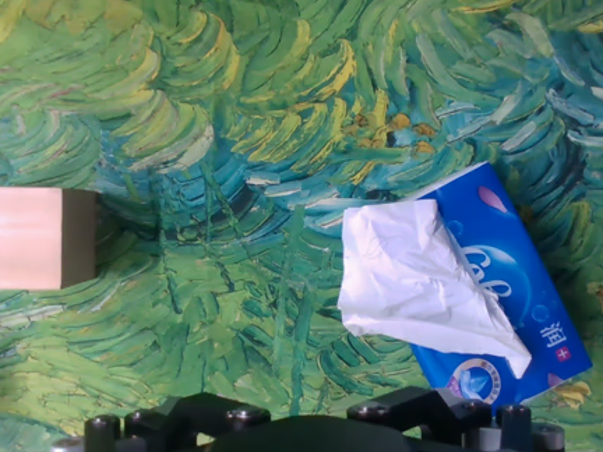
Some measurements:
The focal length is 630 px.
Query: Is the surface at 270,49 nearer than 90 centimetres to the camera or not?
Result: yes
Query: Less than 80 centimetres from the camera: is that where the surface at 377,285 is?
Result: yes
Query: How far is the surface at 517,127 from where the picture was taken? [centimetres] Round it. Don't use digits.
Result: forty-two centimetres
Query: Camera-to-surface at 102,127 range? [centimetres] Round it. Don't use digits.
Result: forty-two centimetres
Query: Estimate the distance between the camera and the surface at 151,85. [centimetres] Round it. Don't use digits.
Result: forty-two centimetres
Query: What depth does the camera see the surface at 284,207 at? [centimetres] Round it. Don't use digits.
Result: forty-two centimetres
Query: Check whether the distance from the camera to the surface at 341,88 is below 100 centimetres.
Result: yes
